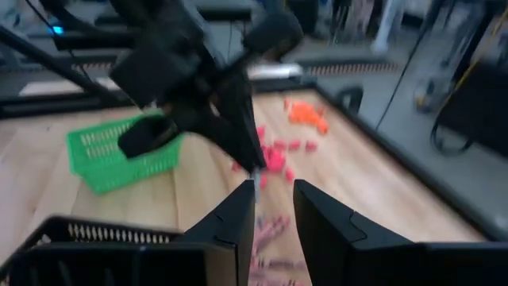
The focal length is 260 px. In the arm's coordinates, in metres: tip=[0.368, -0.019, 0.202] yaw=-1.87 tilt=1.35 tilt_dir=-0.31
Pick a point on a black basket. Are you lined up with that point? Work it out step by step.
Black basket: at (60, 229)
Going straight down, the gripper lands: below the image
Error right in the image ≈ -0.213 m
Error up in the image ≈ 0.100 m
Image right, in the arm's axes = (cos(yaw), sin(yaw)) = (cos(-1.87), sin(-1.87)) = (-0.295, -0.956)
Image up, in the arm's axes = (-sin(yaw), cos(yaw)) = (0.956, -0.295)
Move = error right × image right + error up × image up = -0.213 × (-0.295, -0.956) + 0.100 × (0.956, -0.295) = (0.158, 0.174) m
Target = tip + move = (0.368, -0.019) + (0.158, 0.174) = (0.526, 0.155) m
Distance to move = √(0.158² + 0.174²) = 0.235 m
Lined up (within 0.02 m)? 0.235 ≥ 0.02, so no
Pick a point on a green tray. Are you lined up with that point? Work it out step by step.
Green tray: at (96, 144)
Going straight down, the gripper lands: below the image
Error right in the image ≈ -0.264 m
Error up in the image ≈ 0.275 m
Image right, in the arm's axes = (cos(yaw), sin(yaw)) = (cos(-1.87), sin(-1.87)) = (-0.295, -0.956)
Image up, in the arm's axes = (-sin(yaw), cos(yaw)) = (0.956, -0.295)
Move = error right × image right + error up × image up = -0.264 × (-0.295, -0.956) + 0.275 × (0.956, -0.295) = (0.341, 0.171) m
Target = tip + move = (0.368, -0.019) + (0.341, 0.171) = (0.709, 0.152) m
Distance to move = √(0.341² + 0.171²) = 0.381 m
Lined up (within 0.02 m)? 0.381 ≥ 0.02, so no
